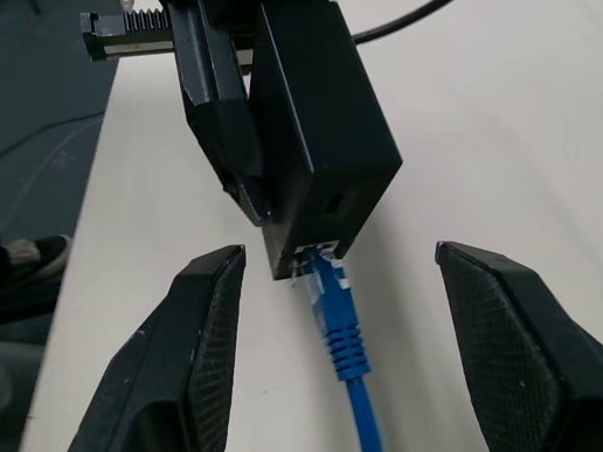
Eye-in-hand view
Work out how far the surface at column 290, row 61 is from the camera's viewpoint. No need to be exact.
10 cm
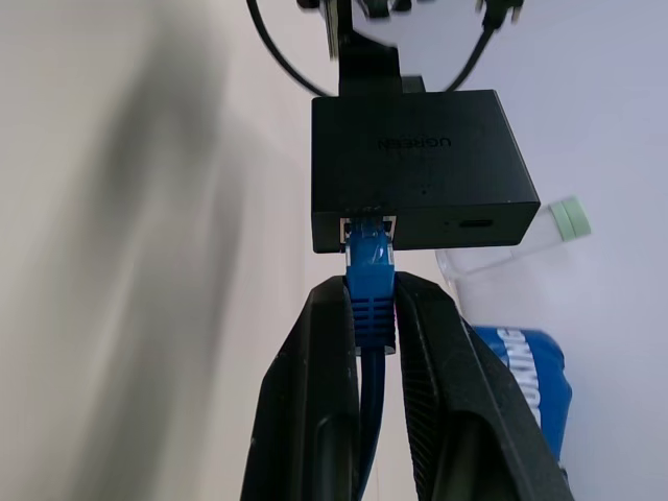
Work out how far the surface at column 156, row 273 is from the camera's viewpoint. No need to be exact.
17 cm
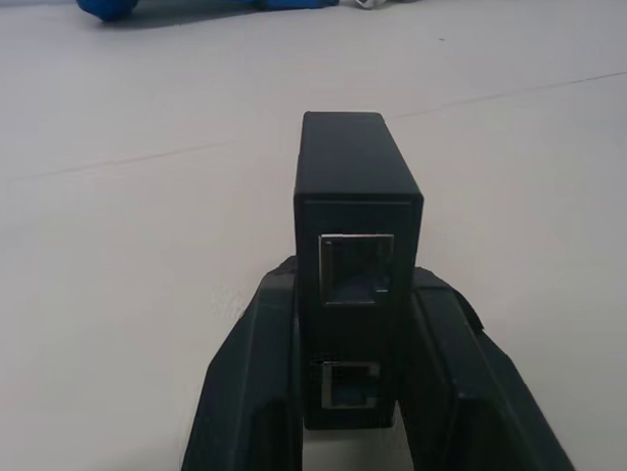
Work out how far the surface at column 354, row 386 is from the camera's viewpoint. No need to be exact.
8 cm
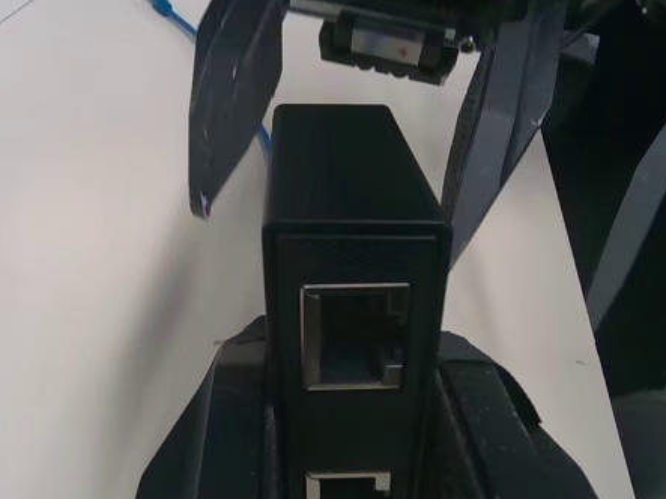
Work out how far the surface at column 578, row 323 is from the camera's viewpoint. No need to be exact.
26 cm
